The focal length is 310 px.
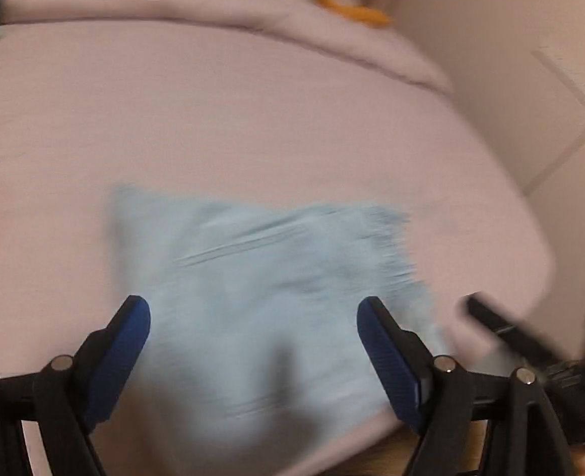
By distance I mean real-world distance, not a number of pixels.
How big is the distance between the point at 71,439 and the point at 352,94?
58.0 cm

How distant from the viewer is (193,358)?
173 millimetres

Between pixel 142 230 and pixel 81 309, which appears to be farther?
pixel 142 230

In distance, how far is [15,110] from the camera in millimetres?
204

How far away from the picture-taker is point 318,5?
65.2 centimetres

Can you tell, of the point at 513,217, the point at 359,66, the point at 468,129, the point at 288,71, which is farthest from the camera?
the point at 468,129

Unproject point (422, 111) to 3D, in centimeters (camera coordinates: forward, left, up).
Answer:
(64.0, -31.2, 28.8)

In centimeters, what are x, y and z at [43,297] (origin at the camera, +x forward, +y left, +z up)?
(14.7, 15.5, -4.1)

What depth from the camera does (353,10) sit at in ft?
2.37

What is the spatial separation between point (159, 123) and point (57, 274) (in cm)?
18.7

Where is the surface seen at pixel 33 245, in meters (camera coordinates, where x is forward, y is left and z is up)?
(0.160, 0.178, -0.008)

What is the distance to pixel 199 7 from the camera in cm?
43.0

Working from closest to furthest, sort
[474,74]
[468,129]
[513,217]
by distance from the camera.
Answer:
[513,217], [468,129], [474,74]

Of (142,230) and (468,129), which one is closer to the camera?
(142,230)

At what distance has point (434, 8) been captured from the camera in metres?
1.08

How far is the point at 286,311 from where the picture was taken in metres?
0.22

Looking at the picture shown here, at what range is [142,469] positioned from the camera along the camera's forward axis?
0.12 meters

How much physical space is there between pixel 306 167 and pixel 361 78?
1.292ft

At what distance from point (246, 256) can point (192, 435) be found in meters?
0.13

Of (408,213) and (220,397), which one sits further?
(408,213)

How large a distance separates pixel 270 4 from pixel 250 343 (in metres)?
0.62

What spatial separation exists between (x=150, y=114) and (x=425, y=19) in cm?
151.6

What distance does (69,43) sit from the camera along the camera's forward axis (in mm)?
298
